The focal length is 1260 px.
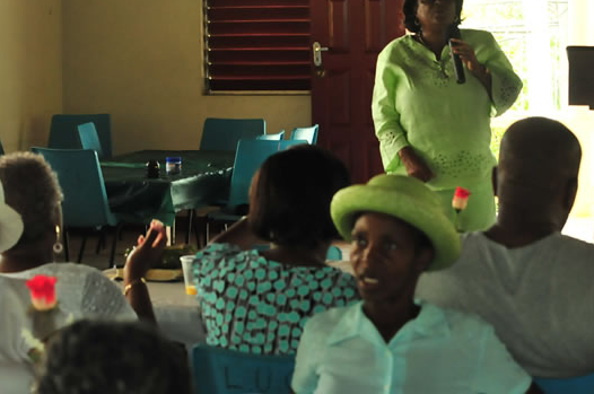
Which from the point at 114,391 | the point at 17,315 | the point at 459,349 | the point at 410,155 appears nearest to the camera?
the point at 114,391

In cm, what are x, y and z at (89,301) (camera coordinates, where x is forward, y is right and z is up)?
(305, -50, -25)

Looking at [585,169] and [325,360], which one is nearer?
[325,360]

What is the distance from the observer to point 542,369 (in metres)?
2.72

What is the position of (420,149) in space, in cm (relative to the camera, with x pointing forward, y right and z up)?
(506, 50, 19)

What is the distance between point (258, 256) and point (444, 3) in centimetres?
227

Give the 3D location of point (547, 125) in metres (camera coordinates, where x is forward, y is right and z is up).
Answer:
(2.87, 0.57, 0.16)

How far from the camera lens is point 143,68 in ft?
34.2

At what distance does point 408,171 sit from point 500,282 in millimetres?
2246

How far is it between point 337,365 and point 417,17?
2786 mm

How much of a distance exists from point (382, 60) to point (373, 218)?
2597 millimetres

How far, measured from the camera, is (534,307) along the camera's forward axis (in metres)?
2.70

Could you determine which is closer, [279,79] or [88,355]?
[88,355]

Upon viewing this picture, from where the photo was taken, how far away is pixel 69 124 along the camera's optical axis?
9889mm

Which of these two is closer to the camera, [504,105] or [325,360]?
[325,360]

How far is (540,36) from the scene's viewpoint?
11600 mm

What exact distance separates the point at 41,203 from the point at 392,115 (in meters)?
2.23

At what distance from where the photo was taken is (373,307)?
2.58 meters

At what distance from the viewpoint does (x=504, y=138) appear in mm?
2882

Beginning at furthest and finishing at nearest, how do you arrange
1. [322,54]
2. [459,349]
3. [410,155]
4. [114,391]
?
[322,54] → [410,155] → [459,349] → [114,391]

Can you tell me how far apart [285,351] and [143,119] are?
25.2 ft

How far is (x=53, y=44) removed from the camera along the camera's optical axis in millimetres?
10444

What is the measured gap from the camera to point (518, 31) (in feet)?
39.0
